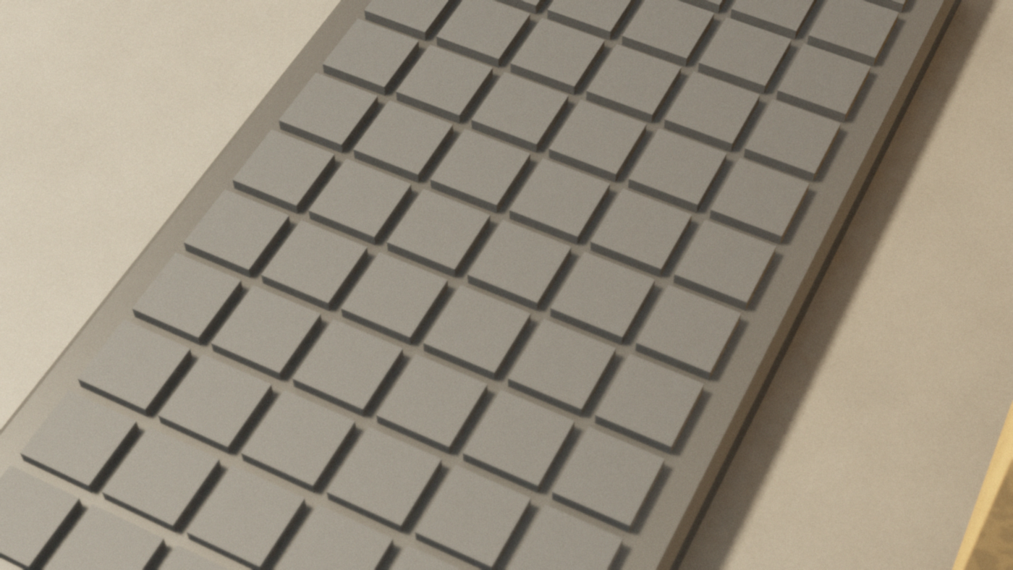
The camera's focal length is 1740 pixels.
real distance pixel (626,173) to pixel (341,114): 64 mm
camera-to-pixel (485,408) distance: 341 mm
depth reading for pixel (325,531): 322 mm
